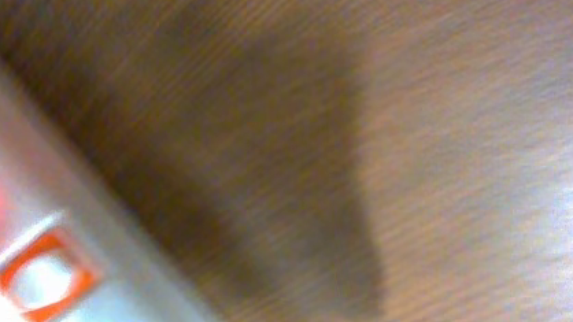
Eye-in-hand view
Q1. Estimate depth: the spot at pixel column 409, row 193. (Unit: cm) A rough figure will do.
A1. 10 centimeters

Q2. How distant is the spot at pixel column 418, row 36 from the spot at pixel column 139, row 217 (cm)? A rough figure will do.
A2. 8 centimeters

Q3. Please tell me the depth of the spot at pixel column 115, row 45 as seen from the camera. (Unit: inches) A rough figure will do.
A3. 4 inches

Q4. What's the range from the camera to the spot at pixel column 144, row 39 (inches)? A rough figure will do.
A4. 4 inches

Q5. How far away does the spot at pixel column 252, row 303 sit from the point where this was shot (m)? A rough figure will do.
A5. 0.12 meters

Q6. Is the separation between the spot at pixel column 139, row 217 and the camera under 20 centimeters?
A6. yep

